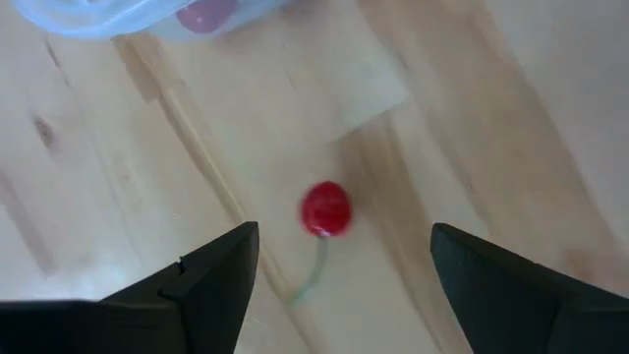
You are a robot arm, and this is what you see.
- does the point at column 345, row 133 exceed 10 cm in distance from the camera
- Yes
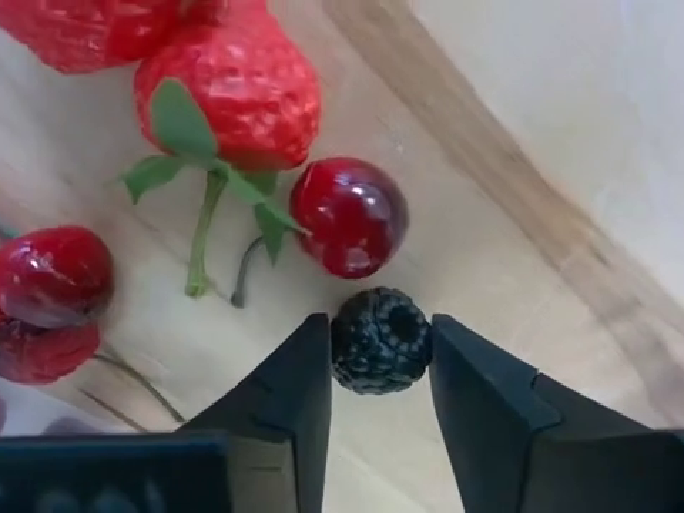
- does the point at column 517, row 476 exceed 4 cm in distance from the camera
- Yes
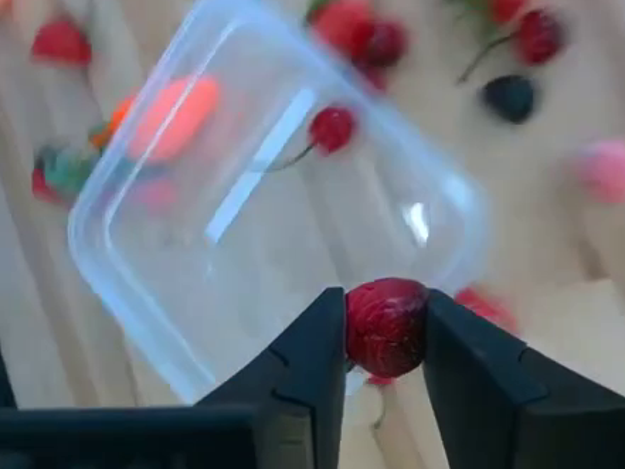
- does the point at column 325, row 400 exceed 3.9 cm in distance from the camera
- Yes
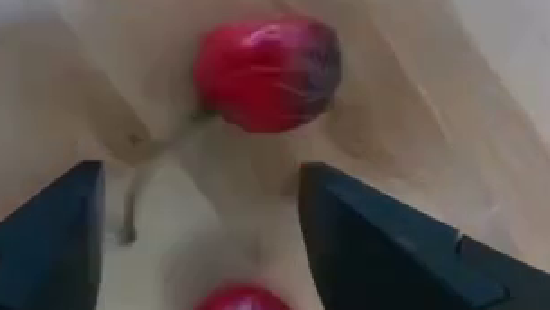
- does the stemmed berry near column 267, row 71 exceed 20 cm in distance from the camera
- No
